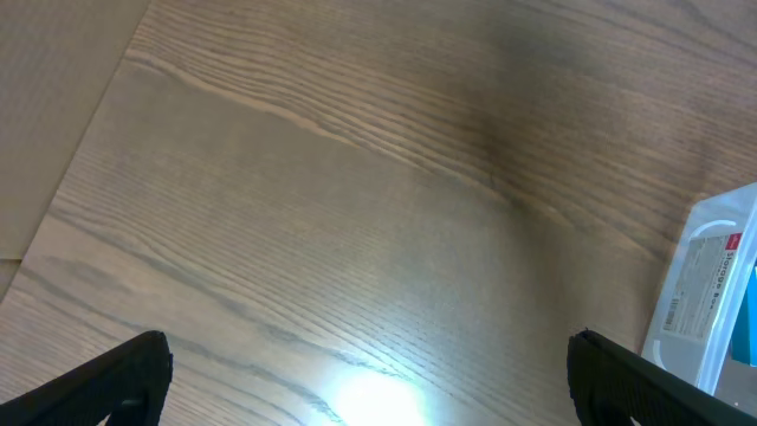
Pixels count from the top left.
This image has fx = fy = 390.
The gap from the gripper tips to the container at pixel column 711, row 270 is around 31.4 centimetres.
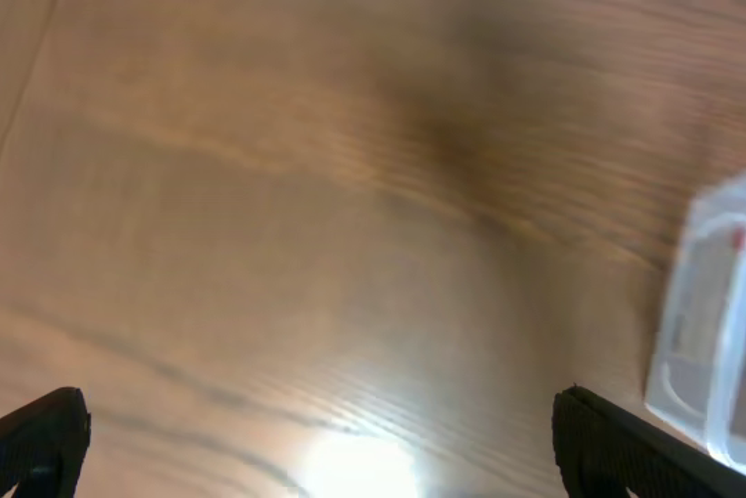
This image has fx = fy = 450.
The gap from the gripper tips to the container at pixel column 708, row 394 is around 25.0 centimetres.
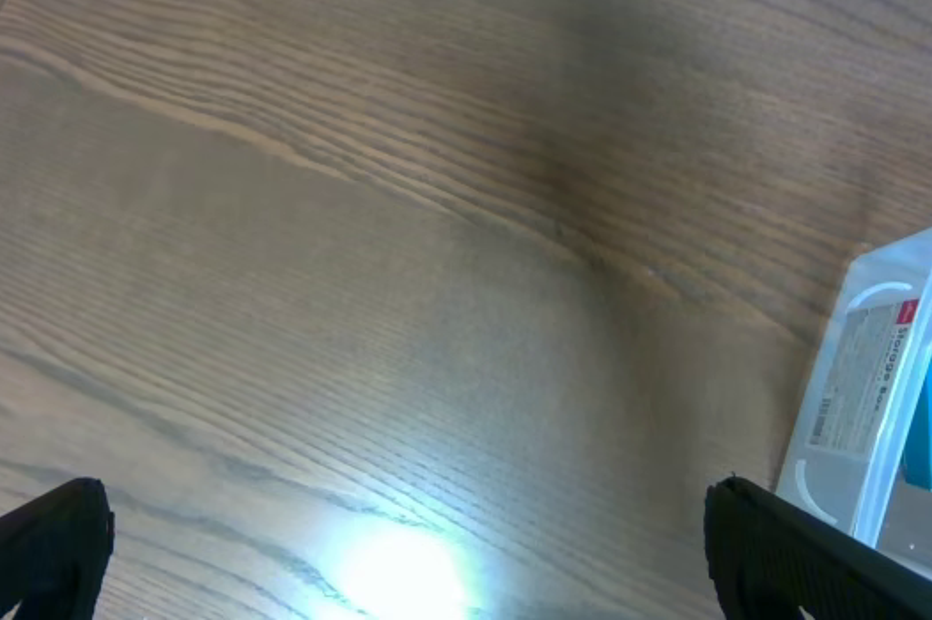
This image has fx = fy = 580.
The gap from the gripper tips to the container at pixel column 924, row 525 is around 37.4 centimetres.
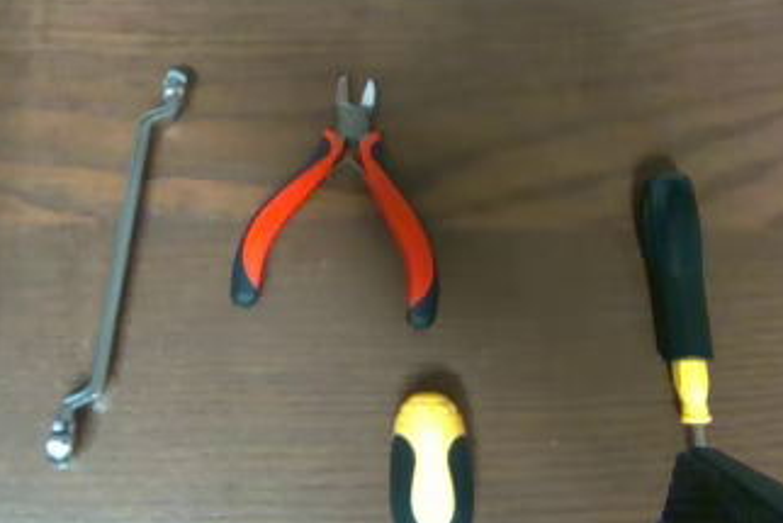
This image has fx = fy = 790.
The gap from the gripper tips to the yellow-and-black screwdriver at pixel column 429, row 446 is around 19.3 centimetres.
